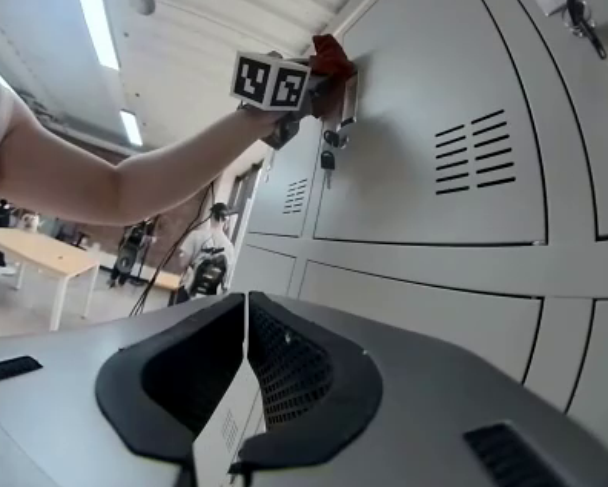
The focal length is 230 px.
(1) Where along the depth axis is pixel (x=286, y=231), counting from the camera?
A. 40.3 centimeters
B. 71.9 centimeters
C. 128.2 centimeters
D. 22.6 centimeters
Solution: A. 40.3 centimeters
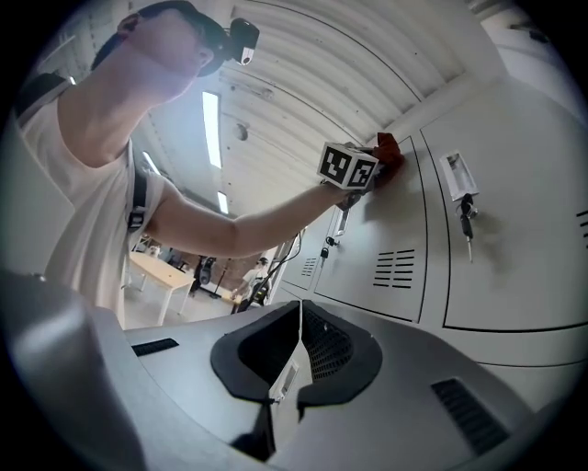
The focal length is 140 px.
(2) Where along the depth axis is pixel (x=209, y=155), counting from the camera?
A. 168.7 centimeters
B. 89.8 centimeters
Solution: A. 168.7 centimeters
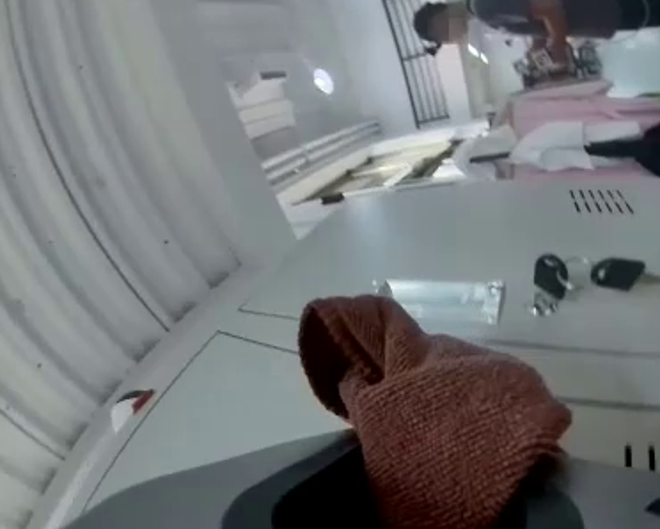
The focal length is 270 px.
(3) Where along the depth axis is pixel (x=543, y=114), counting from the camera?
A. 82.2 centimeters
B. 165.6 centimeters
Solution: A. 82.2 centimeters
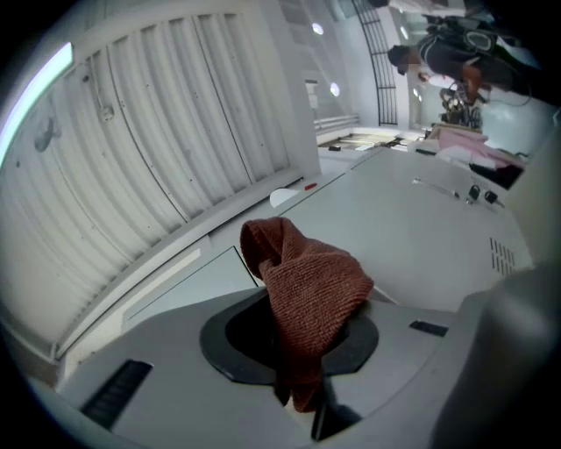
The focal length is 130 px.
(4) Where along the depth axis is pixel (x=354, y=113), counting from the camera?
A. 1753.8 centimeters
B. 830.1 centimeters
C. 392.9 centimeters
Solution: C. 392.9 centimeters
